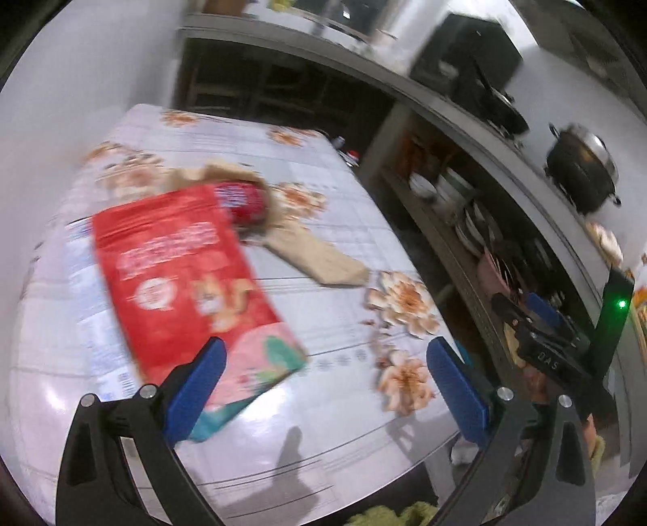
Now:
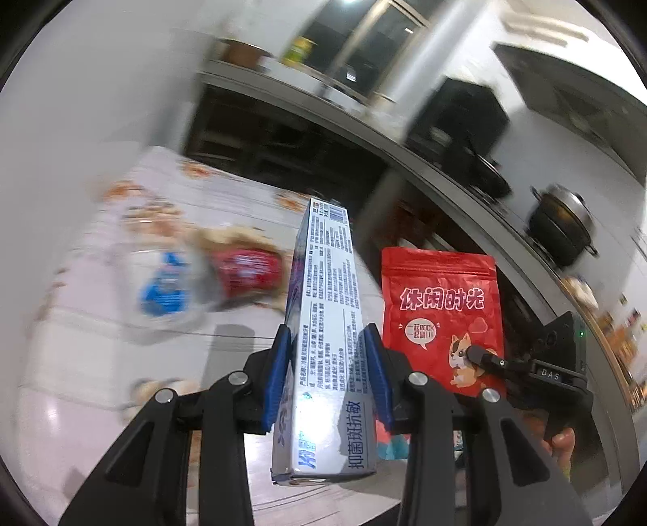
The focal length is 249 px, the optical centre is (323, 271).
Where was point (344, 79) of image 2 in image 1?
[341, 18]
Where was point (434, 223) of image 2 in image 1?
[448, 157]
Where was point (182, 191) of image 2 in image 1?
[164, 141]
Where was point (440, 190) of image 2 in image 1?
[451, 120]
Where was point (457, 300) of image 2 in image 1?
moved
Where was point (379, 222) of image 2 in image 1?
[389, 157]
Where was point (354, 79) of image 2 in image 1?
[349, 16]
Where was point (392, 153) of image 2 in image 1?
[397, 86]
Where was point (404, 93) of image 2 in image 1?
[406, 29]
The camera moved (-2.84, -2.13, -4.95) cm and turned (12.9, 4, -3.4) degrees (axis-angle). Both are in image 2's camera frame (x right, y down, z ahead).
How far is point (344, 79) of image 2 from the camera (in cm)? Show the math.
Same point in image 1: (341, 18)
Lens distortion: too large to triangulate
Estimated depth ≈ 135.5 cm
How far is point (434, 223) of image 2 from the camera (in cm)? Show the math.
Same point in image 1: (448, 157)
Lens distortion: too large to triangulate
Estimated depth ≈ 123.6 cm
